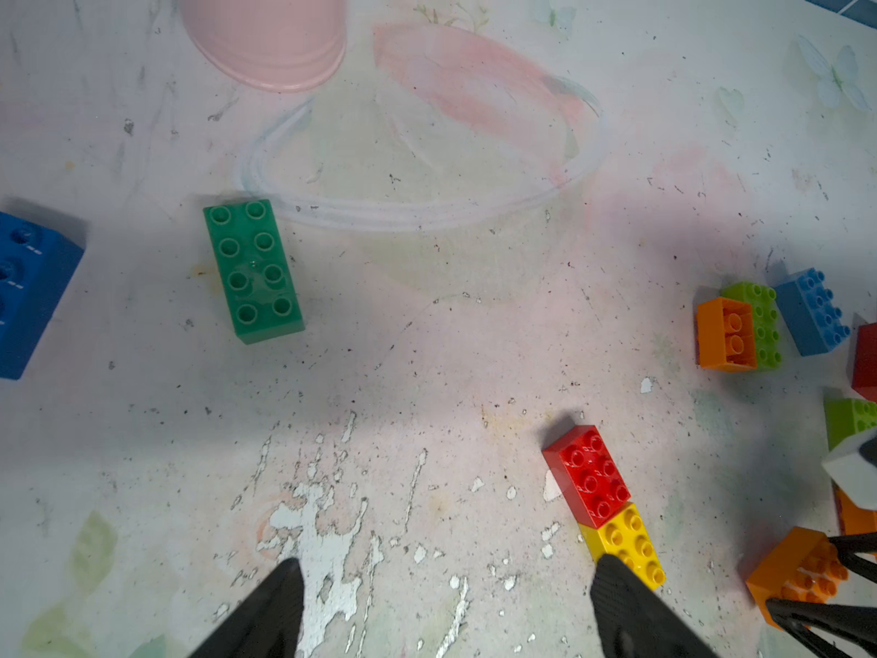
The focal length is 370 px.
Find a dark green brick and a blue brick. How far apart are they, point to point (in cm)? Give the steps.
Dark green brick: at (243, 227), depth ≈ 18.9 cm
Blue brick: at (809, 313), depth ≈ 30.4 cm
Offset in the image plane ≈ 40.4 cm
Depth offset = 30.4 − 18.9 = 11.5 cm
Total distance = √(offset in the image plane² + depth offset²) = √(40.4² + 11.5²) = 42.0 cm
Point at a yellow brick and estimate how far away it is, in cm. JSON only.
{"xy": [622, 540], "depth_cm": 21.9}
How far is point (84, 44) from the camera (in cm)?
20.1
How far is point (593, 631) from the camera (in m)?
0.23
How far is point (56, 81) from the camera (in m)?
0.19
